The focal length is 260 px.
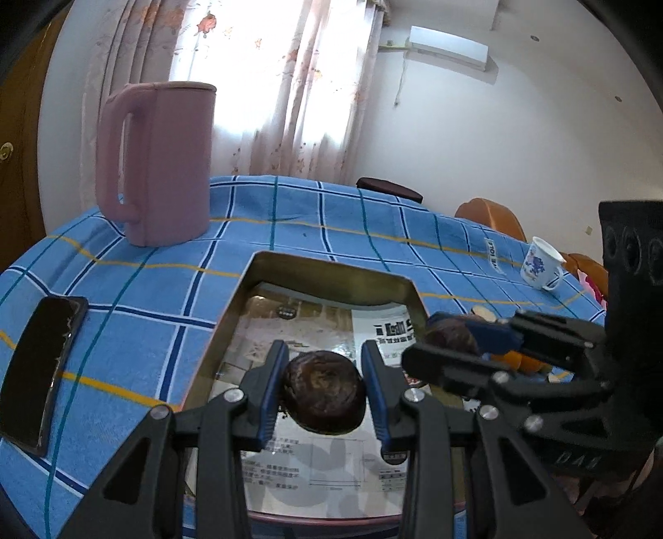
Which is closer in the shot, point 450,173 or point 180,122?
point 180,122

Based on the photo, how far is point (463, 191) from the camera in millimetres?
2166

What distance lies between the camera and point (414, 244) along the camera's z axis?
434 millimetres

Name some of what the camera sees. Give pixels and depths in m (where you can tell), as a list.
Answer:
- tall pink jug [158, 162]: 0.228 m
- dark brown round fruit [323, 394]: 0.089 m
- black phone [37, 365]
- white mug [541, 270]: 0.413 m
- open tin box [332, 268]: 0.229 m

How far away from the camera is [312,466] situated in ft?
0.385

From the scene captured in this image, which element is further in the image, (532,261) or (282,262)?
(532,261)

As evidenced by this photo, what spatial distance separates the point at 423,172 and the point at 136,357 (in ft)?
8.808

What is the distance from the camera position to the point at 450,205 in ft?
7.477

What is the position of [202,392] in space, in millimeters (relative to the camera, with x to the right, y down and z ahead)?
(-68, 61, 120)

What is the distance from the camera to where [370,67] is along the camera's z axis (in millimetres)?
1745

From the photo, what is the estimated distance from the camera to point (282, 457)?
0.119m

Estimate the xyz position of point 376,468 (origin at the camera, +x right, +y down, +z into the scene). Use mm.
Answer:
(31, 111, 120)

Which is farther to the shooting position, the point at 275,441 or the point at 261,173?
the point at 261,173

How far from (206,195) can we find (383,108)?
2566mm

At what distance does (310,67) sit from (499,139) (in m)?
1.928

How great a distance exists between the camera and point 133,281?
20.8cm

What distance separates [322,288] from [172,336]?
143mm

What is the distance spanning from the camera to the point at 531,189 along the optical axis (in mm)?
1807
